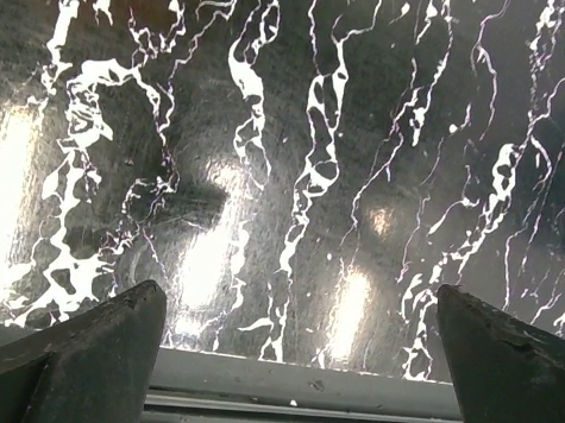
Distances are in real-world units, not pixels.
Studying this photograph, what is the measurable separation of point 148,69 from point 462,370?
9.02 inches

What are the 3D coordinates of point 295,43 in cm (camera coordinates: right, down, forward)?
(0.9, -10.5, 29.4)

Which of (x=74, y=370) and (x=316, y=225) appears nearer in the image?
(x=74, y=370)

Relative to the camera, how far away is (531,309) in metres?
0.39

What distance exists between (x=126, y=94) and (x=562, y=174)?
1.135ft

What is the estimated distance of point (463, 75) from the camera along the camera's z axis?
33.6cm

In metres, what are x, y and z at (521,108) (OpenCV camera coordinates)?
(0.189, -0.081, 0.357)

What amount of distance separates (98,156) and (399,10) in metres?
0.21

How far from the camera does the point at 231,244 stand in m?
0.30

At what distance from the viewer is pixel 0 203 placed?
25.6 cm

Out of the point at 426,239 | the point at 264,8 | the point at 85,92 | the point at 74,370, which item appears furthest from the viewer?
the point at 426,239

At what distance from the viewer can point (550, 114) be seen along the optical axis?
0.37 metres

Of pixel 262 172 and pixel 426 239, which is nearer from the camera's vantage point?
pixel 262 172

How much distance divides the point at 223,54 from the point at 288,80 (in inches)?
1.69

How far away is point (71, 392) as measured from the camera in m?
0.09

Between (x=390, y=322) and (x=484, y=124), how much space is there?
6.61 inches

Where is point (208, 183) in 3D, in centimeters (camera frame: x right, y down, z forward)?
(-4.5, -1.7, 28.9)

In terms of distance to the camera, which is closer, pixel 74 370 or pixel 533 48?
pixel 74 370

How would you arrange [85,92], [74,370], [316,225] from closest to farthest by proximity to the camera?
[74,370]
[85,92]
[316,225]

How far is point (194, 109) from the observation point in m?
0.28

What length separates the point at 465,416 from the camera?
0.392 ft

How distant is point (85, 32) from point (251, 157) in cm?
11.2

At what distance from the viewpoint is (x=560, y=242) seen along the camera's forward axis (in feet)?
1.29
